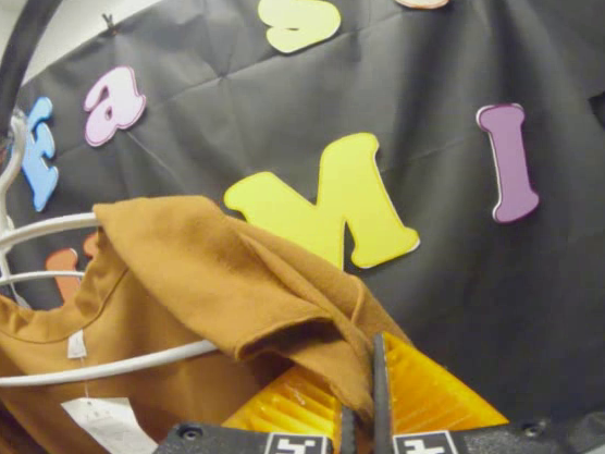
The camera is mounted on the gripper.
[request] camera to the spot at (583, 246) distance pls
Give it in millimeters. Format: JSON
[reply] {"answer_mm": 659}
[request] Could you figure out which of the spot at (96, 358) and the spot at (515, 382) is farther away? Format: JSON
[reply] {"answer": "spot at (515, 382)"}
[request] Is the spot at (214, 309) out past 60 millimeters from the camera? Format: JSON
[reply] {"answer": true}
[request] At what distance from the camera does the spot at (231, 51) appear? Give it in millimeters. Format: JSON
[reply] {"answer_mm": 719}
[request] The spot at (492, 73) is how far from the camera? Give it in millimeters. Format: JSON
[reply] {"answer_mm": 697}
[request] Distance of the spot at (399, 391) from the lens? Give it in millimeters. Format: JSON
[reply] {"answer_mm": 102}
[request] Straight-line distance, the spot at (492, 73) to the spot at (96, 358)? Give it in millimeters. Format: JSON
[reply] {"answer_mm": 953}
